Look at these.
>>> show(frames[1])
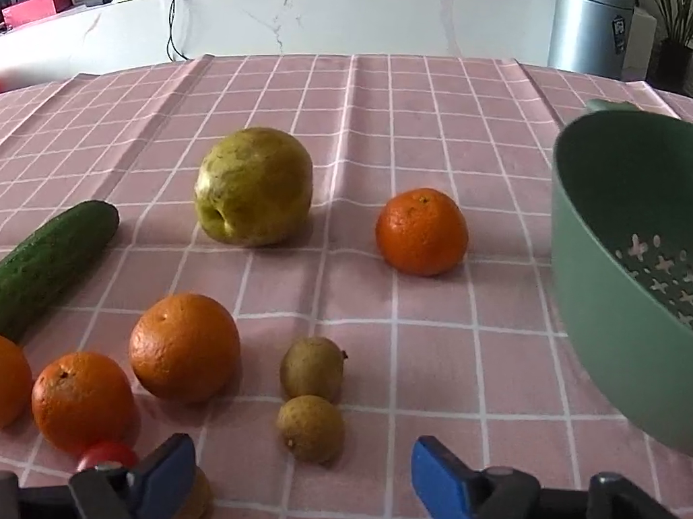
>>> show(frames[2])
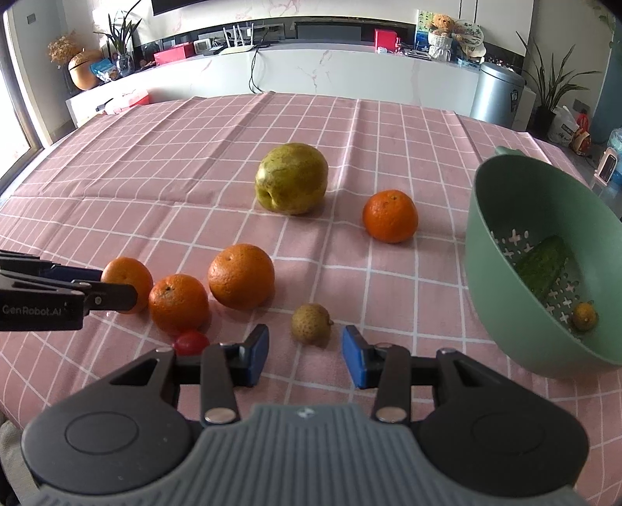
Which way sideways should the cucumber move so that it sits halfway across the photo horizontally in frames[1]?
right

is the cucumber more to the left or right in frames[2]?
right

